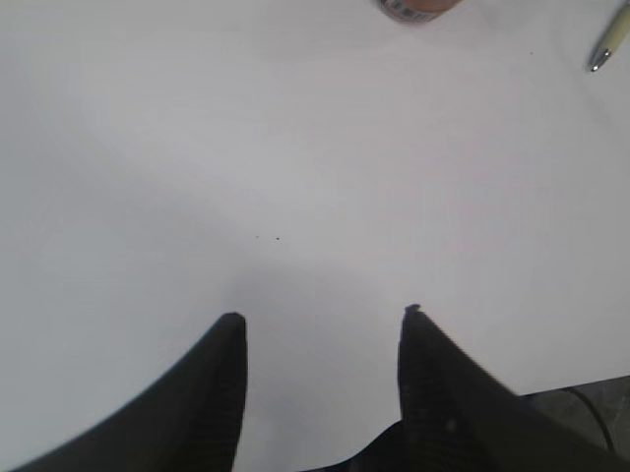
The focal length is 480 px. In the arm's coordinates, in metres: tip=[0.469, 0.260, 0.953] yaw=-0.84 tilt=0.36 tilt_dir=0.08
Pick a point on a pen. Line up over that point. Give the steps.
Pen: at (620, 27)
Where the gripper would land: (254, 248)
Error right in the picture ≈ 0.252 m
Error up in the picture ≈ 0.148 m
Picture right, in the arm's axes = (cos(yaw), sin(yaw)) = (cos(-0.84), sin(-0.84)) = (0.667, -0.745)
Picture up, in the arm's axes = (-sin(yaw), cos(yaw)) = (0.745, 0.667)
Move = error right * picture right + error up * picture up = 0.252 * (0.667, -0.745) + 0.148 * (0.745, 0.667) = (0.278, -0.089) m
Target = tip + move = (0.469, 0.260) + (0.278, -0.089) = (0.747, 0.171) m
Distance to move = sqrt(0.278^2 + (-0.089)^2) = 0.292 m
Lined up before moving (within 0.02 m)? 0.292 >= 0.02, so no
